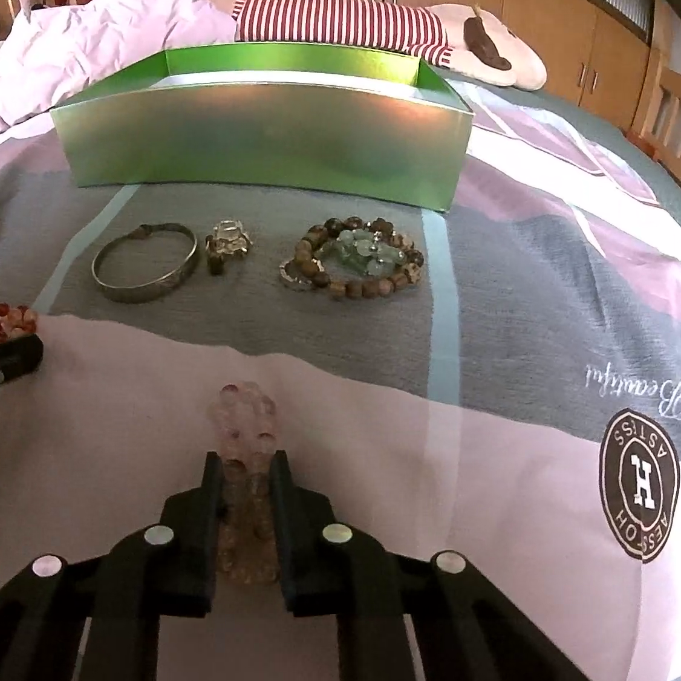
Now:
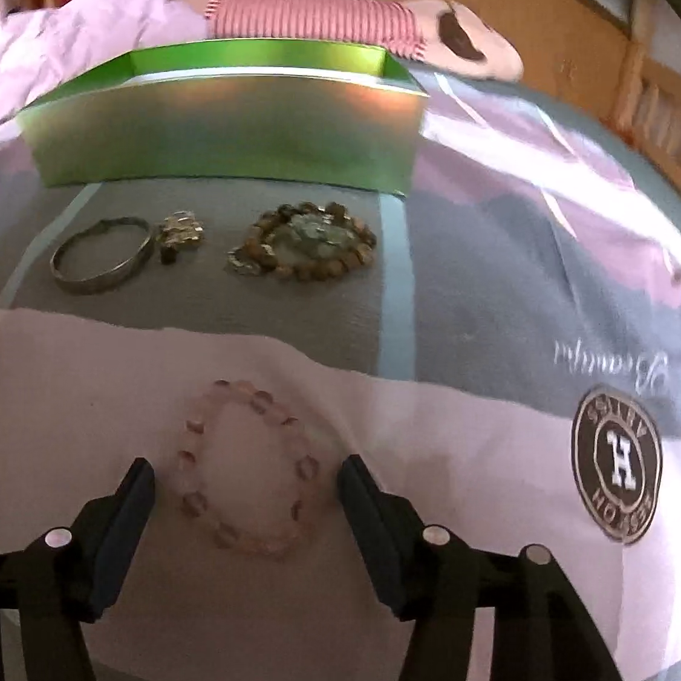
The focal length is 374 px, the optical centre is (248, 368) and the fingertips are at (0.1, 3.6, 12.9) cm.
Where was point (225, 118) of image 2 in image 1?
[264, 125]
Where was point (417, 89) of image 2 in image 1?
[459, 106]
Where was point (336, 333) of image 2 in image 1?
[388, 354]
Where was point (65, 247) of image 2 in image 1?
[105, 251]
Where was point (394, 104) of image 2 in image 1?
[436, 120]
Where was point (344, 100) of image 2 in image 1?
[384, 113]
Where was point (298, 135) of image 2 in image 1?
[339, 145]
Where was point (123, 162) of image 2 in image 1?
[161, 165]
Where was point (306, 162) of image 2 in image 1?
[347, 174]
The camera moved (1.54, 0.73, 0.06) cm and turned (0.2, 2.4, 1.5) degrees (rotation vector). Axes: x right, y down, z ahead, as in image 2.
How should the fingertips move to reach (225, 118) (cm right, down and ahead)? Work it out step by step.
Same point in image 1: (264, 125)
Lens distortion: too large to triangulate
Depth ≈ 18.1 cm
Right of the camera ≈ -1.3 cm
Down from the camera ≈ -14.6 cm
Offset = (right, down, depth) - fingertips = (-1.3, -14.6, 18.1) - (0.1, 3.6, 12.9) = (-1.4, -18.2, 5.2) cm
Would closing now pinch that exact spot? no
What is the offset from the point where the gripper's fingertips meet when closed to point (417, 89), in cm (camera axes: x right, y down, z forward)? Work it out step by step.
Same point in image 1: (459, 106)
Lens distortion: too large to triangulate
Depth ≈ 15.3 cm
Right of the camera ≈ 9.7 cm
Down from the camera ≈ -16.1 cm
Offset = (right, down, depth) - fingertips = (9.7, -16.1, 15.3) - (0.1, 3.6, 12.9) = (9.6, -19.7, 2.4) cm
Would closing now pinch that exact spot? no
